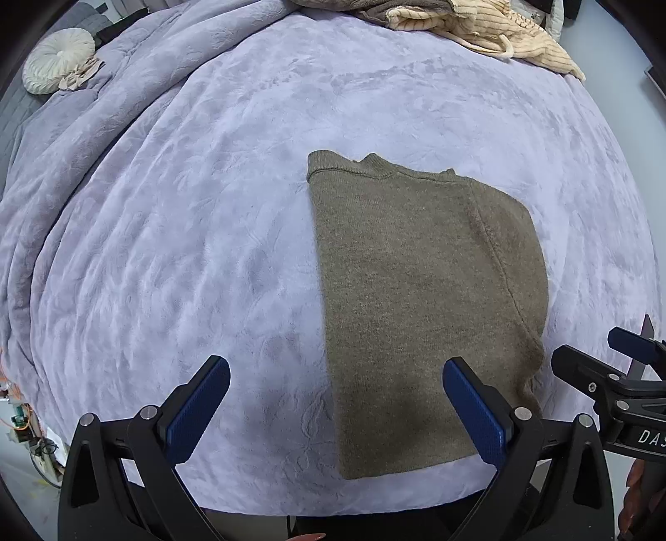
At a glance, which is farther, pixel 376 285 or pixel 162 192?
pixel 162 192

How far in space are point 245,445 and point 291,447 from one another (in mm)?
48

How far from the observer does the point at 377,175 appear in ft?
0.76

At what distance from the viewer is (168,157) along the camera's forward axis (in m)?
0.26

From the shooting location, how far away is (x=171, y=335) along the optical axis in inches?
8.86

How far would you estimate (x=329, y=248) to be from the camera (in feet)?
0.67

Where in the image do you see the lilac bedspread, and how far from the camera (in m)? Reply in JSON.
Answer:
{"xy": [187, 249], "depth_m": 0.244}

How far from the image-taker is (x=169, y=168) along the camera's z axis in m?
0.26

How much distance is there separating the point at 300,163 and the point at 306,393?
0.766 ft

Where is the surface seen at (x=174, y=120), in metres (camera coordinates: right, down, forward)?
(-0.240, -0.243, 0.269)

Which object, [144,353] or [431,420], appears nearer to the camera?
[431,420]

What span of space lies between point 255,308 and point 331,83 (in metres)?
0.32

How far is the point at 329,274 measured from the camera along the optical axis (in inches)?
7.88

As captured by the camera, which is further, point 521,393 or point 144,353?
point 144,353

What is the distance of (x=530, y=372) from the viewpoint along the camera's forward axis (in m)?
0.18

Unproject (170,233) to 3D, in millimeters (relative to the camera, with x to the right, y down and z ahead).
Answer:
(-189, -56, 246)

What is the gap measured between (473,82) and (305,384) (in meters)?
0.48

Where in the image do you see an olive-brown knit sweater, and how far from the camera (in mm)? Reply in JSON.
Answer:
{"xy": [421, 291], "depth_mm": 193}

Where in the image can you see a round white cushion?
[58,58]

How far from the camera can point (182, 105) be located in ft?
0.90
